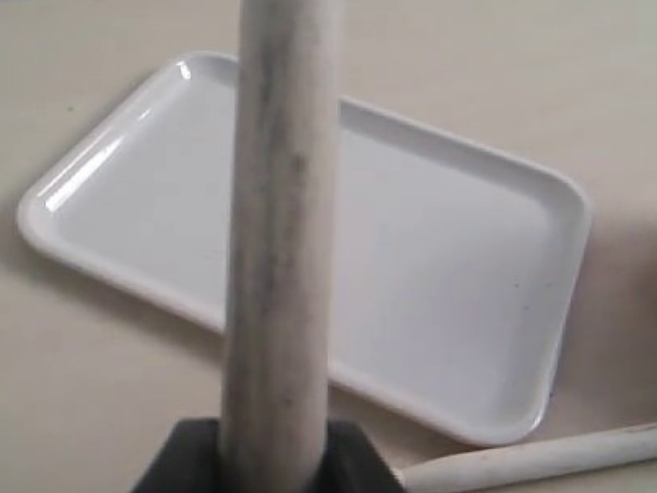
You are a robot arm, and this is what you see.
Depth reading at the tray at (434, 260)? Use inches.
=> Roughly 16.3 inches.
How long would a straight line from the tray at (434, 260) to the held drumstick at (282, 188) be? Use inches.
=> Roughly 12.8 inches.
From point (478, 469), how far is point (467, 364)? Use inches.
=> Roughly 2.1 inches.
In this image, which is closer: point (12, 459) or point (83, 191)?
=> Point (12, 459).
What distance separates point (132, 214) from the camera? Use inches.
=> Roughly 15.8 inches.
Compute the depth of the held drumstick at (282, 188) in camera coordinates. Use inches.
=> Roughly 3.7 inches.
